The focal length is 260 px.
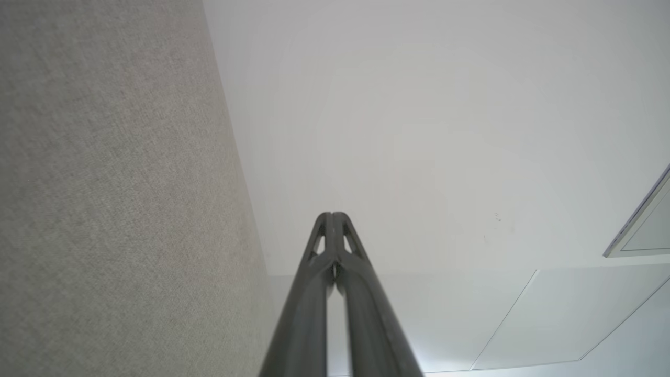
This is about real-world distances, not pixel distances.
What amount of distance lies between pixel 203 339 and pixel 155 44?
0.293 m

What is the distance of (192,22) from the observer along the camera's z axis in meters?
0.281

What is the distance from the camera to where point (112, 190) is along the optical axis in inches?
6.66

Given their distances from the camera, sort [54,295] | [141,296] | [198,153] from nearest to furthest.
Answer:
1. [54,295]
2. [141,296]
3. [198,153]

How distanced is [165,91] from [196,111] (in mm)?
51

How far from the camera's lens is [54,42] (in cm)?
13.4

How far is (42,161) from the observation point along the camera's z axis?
0.128 m

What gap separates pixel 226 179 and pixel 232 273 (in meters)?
0.128

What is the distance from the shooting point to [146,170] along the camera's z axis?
7.88 inches

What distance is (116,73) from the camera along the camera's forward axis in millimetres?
176

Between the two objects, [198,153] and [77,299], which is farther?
[198,153]

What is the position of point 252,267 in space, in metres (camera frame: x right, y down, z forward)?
(-0.139, 0.151, 0.450)

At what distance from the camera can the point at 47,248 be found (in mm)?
129

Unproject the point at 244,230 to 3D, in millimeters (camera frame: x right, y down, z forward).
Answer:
(-141, 81, 412)

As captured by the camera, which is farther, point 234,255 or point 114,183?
point 234,255

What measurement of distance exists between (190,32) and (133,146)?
0.161 m

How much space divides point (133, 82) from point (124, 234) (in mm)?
112

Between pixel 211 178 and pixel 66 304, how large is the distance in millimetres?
181

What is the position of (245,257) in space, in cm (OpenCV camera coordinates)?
(-13.8, 12.3, 40.9)

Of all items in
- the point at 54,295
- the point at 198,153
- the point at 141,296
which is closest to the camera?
the point at 54,295

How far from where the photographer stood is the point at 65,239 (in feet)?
0.455

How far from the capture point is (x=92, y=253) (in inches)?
6.07
